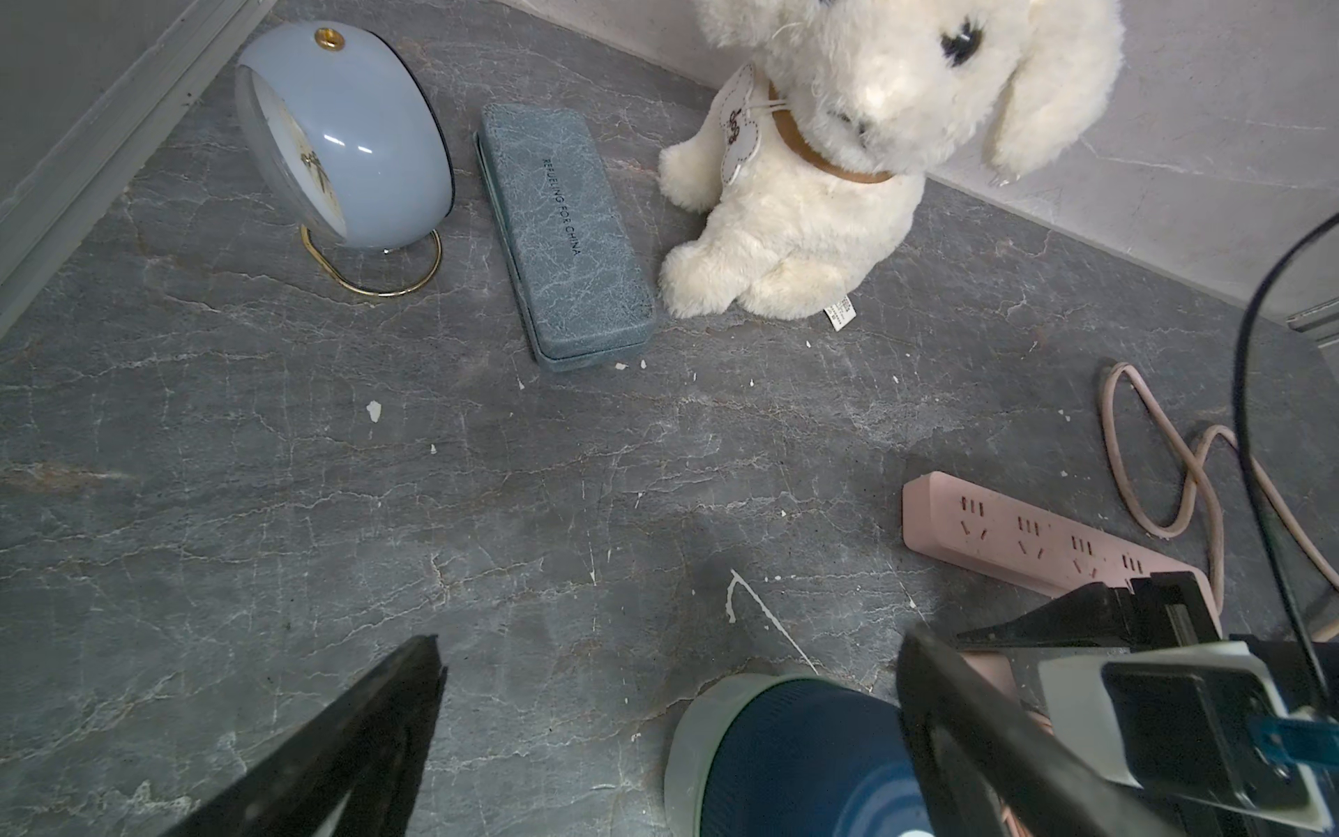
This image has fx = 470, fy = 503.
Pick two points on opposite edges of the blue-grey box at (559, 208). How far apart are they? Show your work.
Actual size ~ 16.1 cm
Edge pixels: (532, 106), (601, 361)
Size in the image = sqrt((601 - 532)**2 + (361 - 106)**2) = 264 px
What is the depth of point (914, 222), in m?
0.421
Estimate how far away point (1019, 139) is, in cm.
19.5
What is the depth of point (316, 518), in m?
0.210
